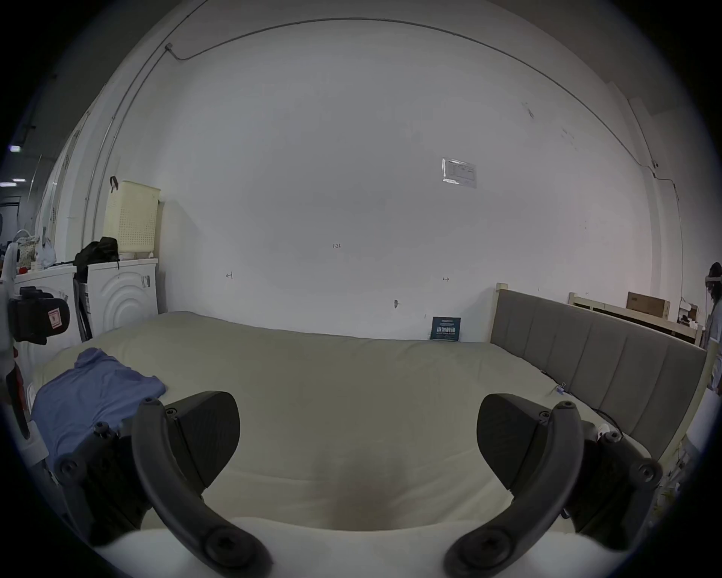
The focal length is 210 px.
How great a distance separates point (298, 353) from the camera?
82.1 cm

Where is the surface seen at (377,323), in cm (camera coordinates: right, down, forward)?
(8.8, 18.5, 115.0)

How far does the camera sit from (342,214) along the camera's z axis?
3.537 ft

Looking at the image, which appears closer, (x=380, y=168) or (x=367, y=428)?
(x=367, y=428)

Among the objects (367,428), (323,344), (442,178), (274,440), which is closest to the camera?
(274,440)

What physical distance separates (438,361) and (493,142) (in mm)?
1394

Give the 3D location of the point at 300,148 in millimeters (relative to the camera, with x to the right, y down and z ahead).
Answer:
(-348, -802, 1021)

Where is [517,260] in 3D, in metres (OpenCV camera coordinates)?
(0.993, -0.185, 1.113)

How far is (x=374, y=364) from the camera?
787 mm

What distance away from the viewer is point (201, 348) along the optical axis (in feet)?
2.29

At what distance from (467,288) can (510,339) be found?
0.39 m

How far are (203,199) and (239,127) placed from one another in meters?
0.54

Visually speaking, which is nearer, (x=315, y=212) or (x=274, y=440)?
(x=274, y=440)

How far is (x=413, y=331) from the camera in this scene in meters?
1.16

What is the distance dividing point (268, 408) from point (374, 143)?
130.1 cm

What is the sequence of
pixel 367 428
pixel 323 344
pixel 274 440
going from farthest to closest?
pixel 323 344, pixel 367 428, pixel 274 440

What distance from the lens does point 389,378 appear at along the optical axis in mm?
679

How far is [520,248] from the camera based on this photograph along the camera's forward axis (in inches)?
43.46

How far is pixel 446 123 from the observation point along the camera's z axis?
1.00 m

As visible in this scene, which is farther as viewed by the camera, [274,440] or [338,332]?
[338,332]

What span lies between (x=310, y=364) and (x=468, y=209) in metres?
1.14

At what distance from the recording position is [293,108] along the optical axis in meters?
0.98

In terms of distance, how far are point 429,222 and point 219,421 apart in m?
1.19
